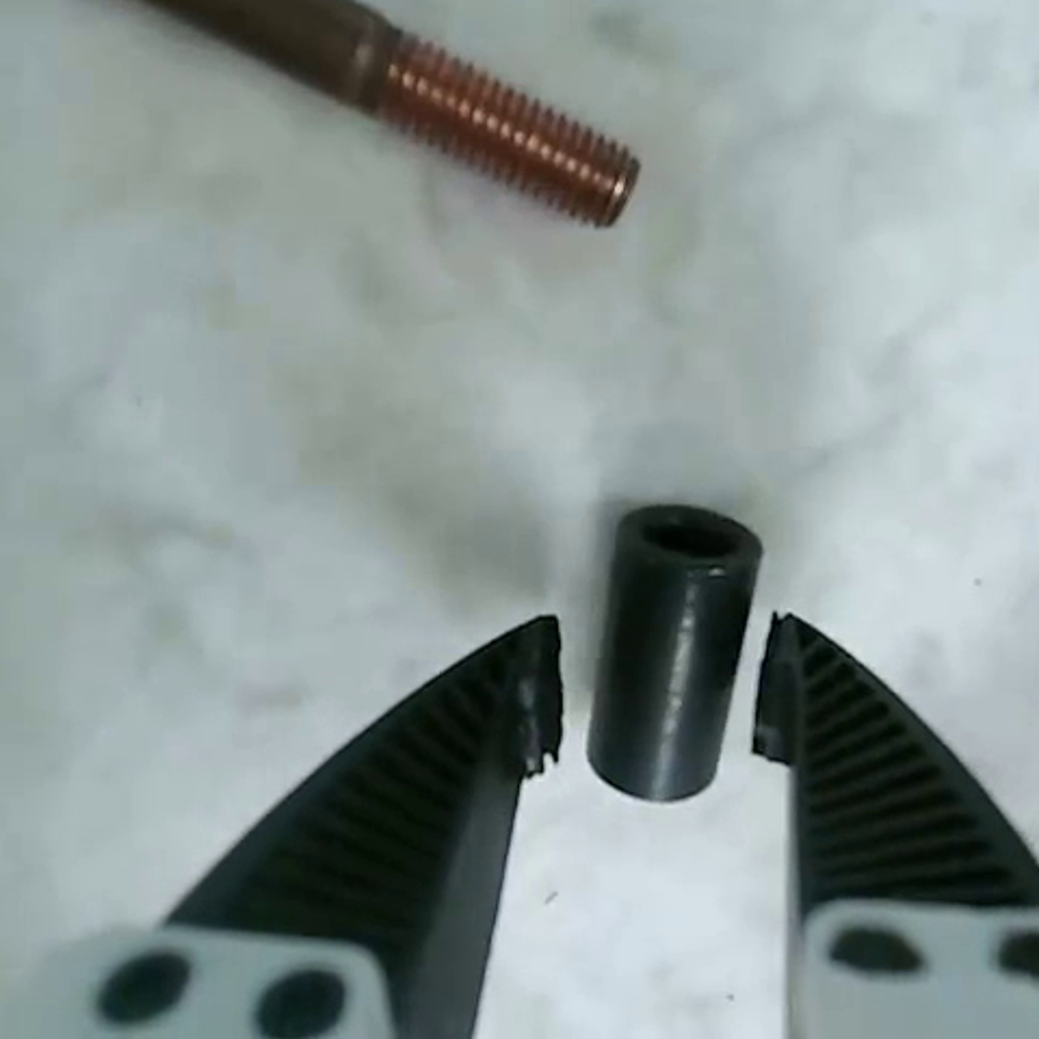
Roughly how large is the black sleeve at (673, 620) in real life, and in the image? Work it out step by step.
Actual size ≈ 3.9 cm
Opposite edges: (639, 797), (695, 508)
Size in pixels = sqrt((695 - 639)^2 + (797 - 508)^2) = 294 px
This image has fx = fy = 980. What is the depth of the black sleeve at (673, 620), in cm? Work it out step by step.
Distance = focal length * actual size / size in pixels = 980 * 3.9 / 294 = 13.0 cm
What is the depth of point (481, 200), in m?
0.114
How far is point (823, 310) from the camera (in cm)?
11.8
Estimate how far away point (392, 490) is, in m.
0.126
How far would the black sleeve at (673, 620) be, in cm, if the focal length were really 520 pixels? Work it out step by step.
Distance = focal length * actual size / size in pixels = 520 * 3.9 / 294 = 6.9 cm
